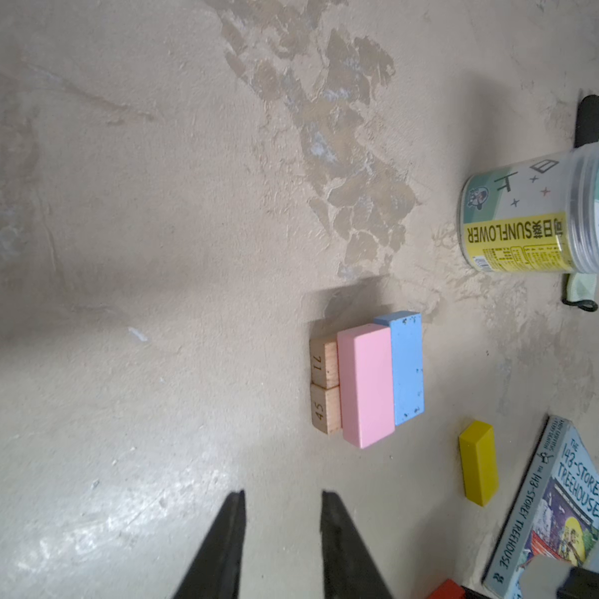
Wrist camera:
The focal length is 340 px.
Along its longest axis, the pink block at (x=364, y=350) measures 6.3 cm.
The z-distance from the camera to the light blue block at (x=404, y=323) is 20.2 cm.
